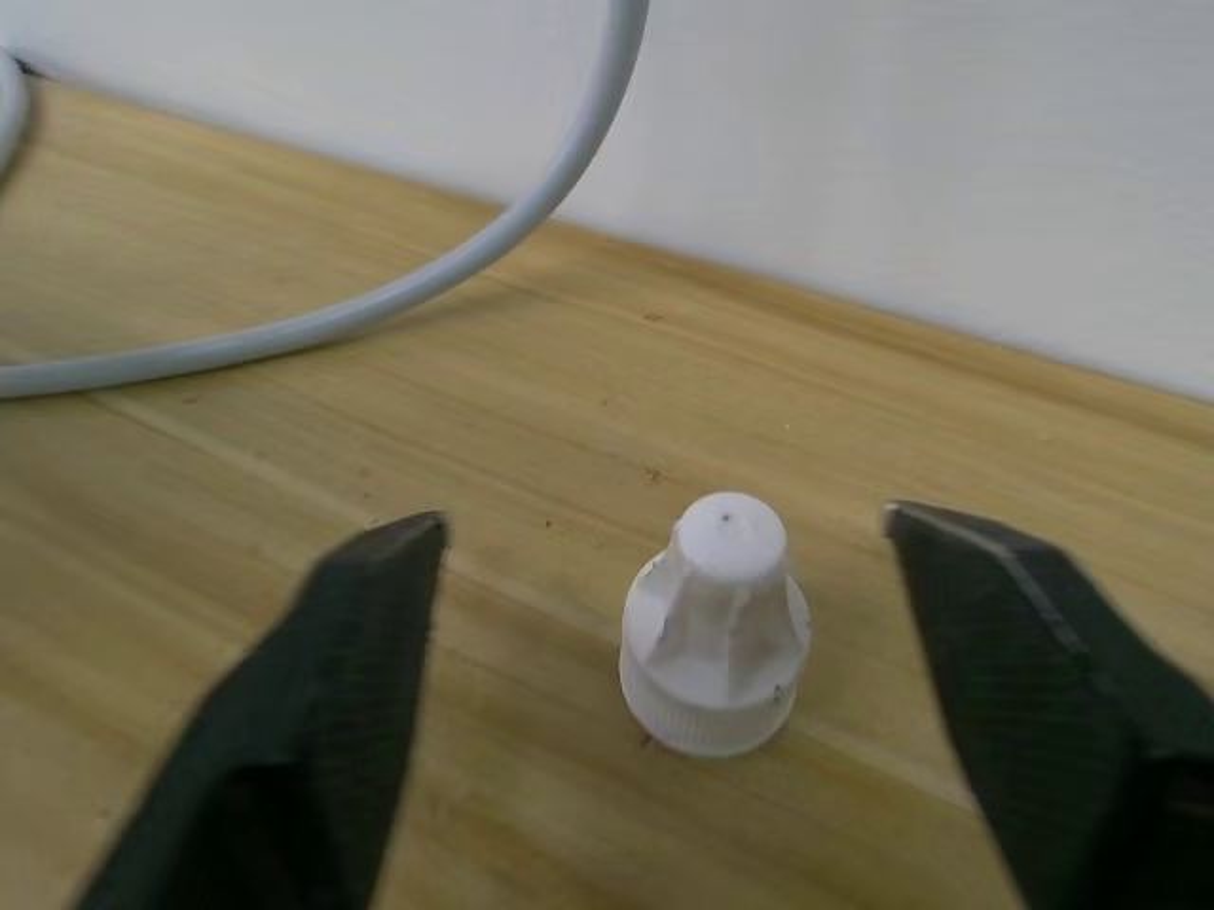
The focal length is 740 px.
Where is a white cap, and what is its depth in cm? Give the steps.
Location: (714, 649)
Edges: (625, 624), (809, 624)
Size in pixels = 809 − 625 = 184 px
Physical size ≈ 2.5 cm
Distance = focal length × physical size / size in pixels = 740 × 2.5 / 184 = 10.1 cm
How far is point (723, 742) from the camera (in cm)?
10.3
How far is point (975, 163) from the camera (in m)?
0.154
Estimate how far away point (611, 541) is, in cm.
13.5
